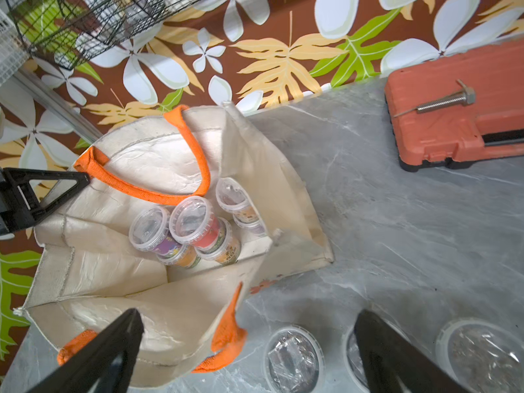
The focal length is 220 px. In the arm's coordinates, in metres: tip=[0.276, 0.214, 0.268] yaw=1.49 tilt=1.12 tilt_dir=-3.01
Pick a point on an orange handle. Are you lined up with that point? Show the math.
Orange handle: at (90, 162)
Spot straight below the gripper: (317, 347)
Offset right in the image ≈ -0.239 m
Offset up in the image ≈ 0.187 m
Image right, in the arm's axes = (cos(yaw), sin(yaw)) = (cos(1.49), sin(1.49)) = (0.081, 0.997)
Image up, in the arm's axes = (-sin(yaw), cos(yaw)) = (-0.997, 0.081)
Move = offset right · image right + offset up · image up = -0.239 · (0.081, 0.997) + 0.187 · (-0.997, 0.081) = (-0.206, -0.223) m
Target = tip + move = (0.276, 0.214) + (-0.206, -0.223) = (0.070, -0.009) m
Length of the move = √((-0.206)² + (-0.223)²) = 0.304 m
Lined up (within 0.02 m)? 0.304 ≥ 0.02, so no
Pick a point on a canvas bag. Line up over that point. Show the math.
Canvas bag: at (96, 277)
Spot straight below the gripper: (317, 347)
Offset right in the image ≈ -0.248 m
Offset up in the image ≈ 0.067 m
Image right, in the arm's axes = (cos(yaw), sin(yaw)) = (cos(1.49), sin(1.49)) = (0.081, 0.997)
Image up, in the arm's axes = (-sin(yaw), cos(yaw)) = (-0.997, 0.081)
Move = offset right · image right + offset up · image up = -0.248 · (0.081, 0.997) + 0.067 · (-0.997, 0.081) = (-0.087, -0.242) m
Target = tip + move = (0.276, 0.214) + (-0.087, -0.242) = (0.189, -0.028) m
Length of the move = √((-0.087)² + (-0.242)²) = 0.257 m
Lined up to begin with (within 0.02 m)? 0.257 ≥ 0.02, so no
